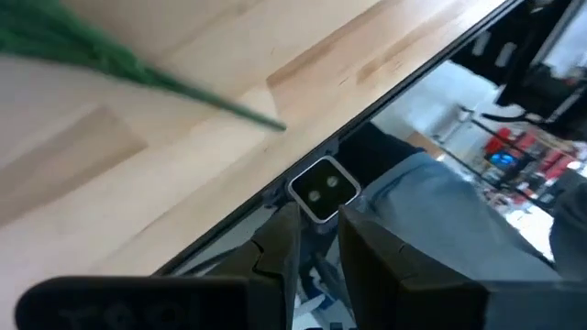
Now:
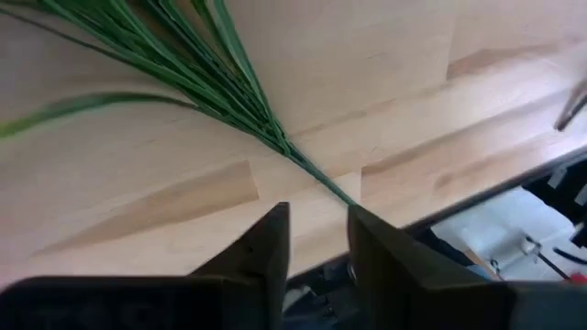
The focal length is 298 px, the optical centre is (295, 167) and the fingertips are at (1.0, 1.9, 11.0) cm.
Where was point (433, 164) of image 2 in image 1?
[350, 55]
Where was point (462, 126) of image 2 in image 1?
[372, 3]
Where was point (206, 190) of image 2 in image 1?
[68, 154]
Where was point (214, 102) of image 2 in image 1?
out of view
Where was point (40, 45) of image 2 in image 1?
out of view
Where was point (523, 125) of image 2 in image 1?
out of view
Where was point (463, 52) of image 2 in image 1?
out of view
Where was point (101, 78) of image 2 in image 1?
out of view
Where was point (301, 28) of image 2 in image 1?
out of view
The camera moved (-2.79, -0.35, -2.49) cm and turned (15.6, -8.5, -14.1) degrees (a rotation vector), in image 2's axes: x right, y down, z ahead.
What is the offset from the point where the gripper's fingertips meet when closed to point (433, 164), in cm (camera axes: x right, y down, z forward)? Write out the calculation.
Match in image 1: (350, 55)
Lens distortion: small
With the camera's turn undone = (350, 55) rotated by (-15.6, 8.5, 14.1) degrees = (409, 159)
Shift in x = 409 − 433 = -24 px
Pixels from centre = 409 − 295 = 114 px
Depth = (focal length × move right − pixels from centre × move ahead) / shift = (298 × (-2.79) − 114 × (-2.49)) / (-24) = (-831.42 − (-283.86)) / (-24) = -547.56 / (-24) = 22.8 cm
Right of the camera = (x − centre x) × depth / focal length = (433 − 295) × 22.8 / 298 = 10.6 cm
Down from the camera = (y − centre y) × depth / focal length = (164 − 167) × 22.8 / 298 = -0.2 cm
Offset = (right, down, depth) − fingertips = (10.6, -0.2, 22.8) − (1.0, 1.9, 11.0) = (9.6, -2.1, 11.8) cm
If I closed now, would that point be between the fingertips? no
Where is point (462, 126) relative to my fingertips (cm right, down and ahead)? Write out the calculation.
Match in image 1: (372, 3)
Lens distortion: small
With the camera's turn undone = (372, 3) rotated by (-15.6, 8.5, 14.1) degrees = (439, 117)
Shift in x = 439 − 462 = -23 px
Pixels from centre = 439 − 295 = 144 px
Depth = (focal length × move right − pixels from centre × move ahead) / shift = (298 × (-2.79) − 144 × (-2.49)) / (-23) = (-831.42 − (-358.56)) / (-23) = -472.86 / (-23) = 20.6 cm
Right of the camera = (x − centre x) × depth / focal length = (462 − 295) × 20.6 / 298 = 11.5 cm
Down from the camera = (y − centre y) × depth / focal length = (126 − 167) × 20.6 / 298 = -2.8 cm
Offset = (right, down, depth) − fingertips = (11.5, -2.8, 20.6) − (1.0, 1.9, 11.0) = (10.5, -4.7, 9.6) cm
If I closed now, would that point be between the fingertips? no
